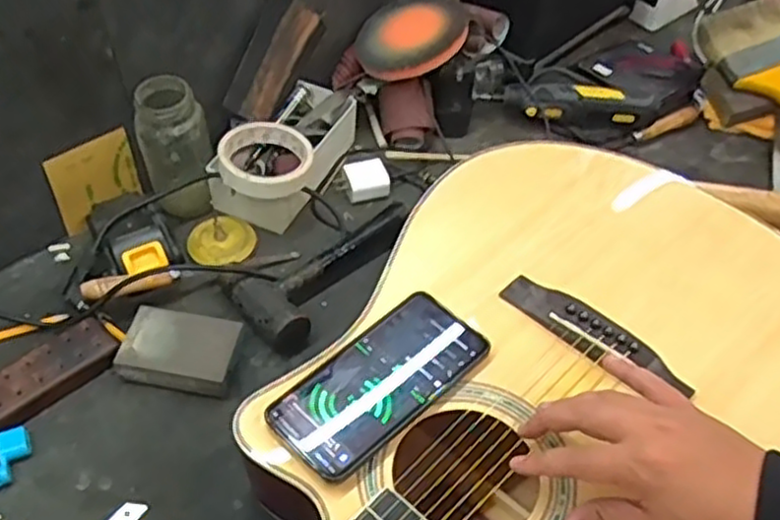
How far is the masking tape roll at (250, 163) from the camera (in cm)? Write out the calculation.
Edge pixels: (215, 160), (313, 160)
Real size across the view ≈ 9.9 cm
Apparent size = 313 - 215 = 98 px
Focal length ≈ 710 px
Distance from the camera = focal length · real size / apparent size = 710 · 9.9 / 98 = 71.7 cm
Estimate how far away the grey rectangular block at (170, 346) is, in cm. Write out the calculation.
Edge pixels: (120, 344), (232, 365)
Real size across the view ≈ 10.5 cm
Apparent size = √((232 - 120)² + (365 - 344)²) = 114 px
Distance from the camera = focal length · real size / apparent size = 710 · 10.5 / 114 = 65.4 cm
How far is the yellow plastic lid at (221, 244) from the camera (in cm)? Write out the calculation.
Edge pixels: (185, 240), (258, 240)
Real size across the view ≈ 7.5 cm
Apparent size = 258 - 185 = 73 px
Distance from the camera = focal length · real size / apparent size = 710 · 7.5 / 73 = 72.9 cm
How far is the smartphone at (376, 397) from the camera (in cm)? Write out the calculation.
Edge pixels: (292, 454), (454, 317)
Real size across the view ≈ 15.4 cm
Apparent size = √((454 - 292)² + (454 - 317)²) = 212 px
Distance from the camera = focal length · real size / apparent size = 710 · 15.4 / 212 = 51.6 cm
